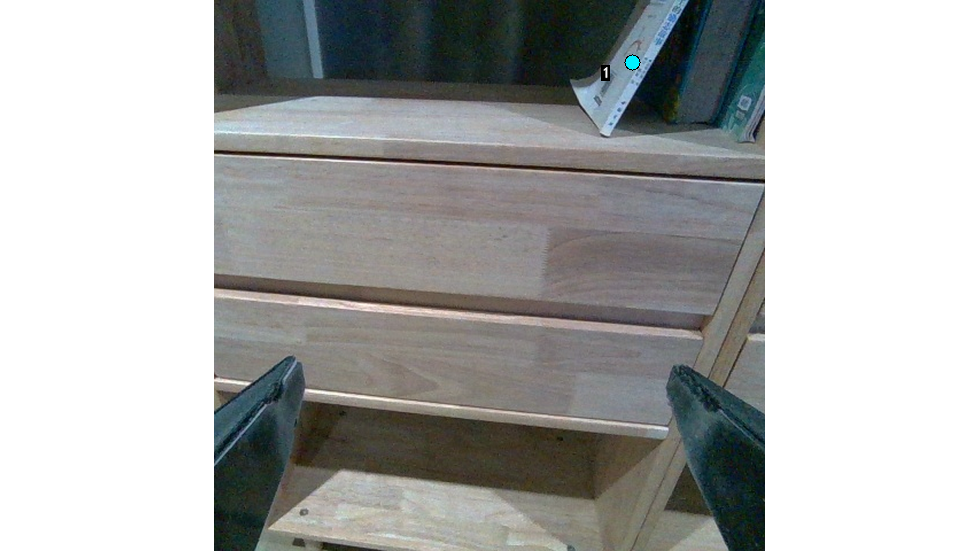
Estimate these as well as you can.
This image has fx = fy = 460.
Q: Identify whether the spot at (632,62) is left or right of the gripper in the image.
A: Right.
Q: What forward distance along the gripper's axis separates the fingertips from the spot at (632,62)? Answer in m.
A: Around 0.348 meters.
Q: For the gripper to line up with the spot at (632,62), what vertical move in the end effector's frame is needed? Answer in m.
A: 0.038 meters up.
